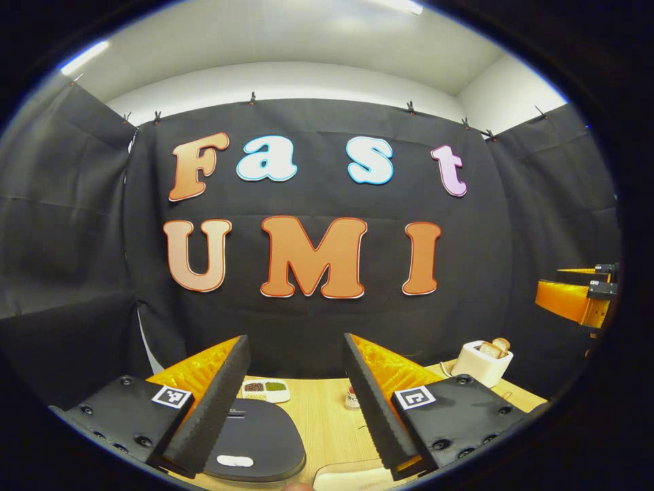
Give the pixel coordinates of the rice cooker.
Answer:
(256,440)

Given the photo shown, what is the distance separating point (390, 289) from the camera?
742 millimetres

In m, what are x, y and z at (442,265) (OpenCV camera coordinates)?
(0.441, 0.082, 0.744)

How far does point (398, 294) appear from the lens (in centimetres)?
74.2

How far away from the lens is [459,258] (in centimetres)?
74.4

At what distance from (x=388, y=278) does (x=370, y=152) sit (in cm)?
53.0

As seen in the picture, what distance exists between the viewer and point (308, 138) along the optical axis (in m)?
0.75

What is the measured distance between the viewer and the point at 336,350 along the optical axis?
742 millimetres

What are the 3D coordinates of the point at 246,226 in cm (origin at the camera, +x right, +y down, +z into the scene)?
(-28.8, -7.8, 74.2)

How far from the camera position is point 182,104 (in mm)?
757

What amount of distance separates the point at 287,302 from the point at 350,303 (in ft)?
0.73

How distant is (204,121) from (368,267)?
1.03m

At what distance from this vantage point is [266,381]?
25.00 inches

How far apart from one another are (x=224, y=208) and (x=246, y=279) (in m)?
0.32

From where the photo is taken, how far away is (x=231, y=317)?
745 mm
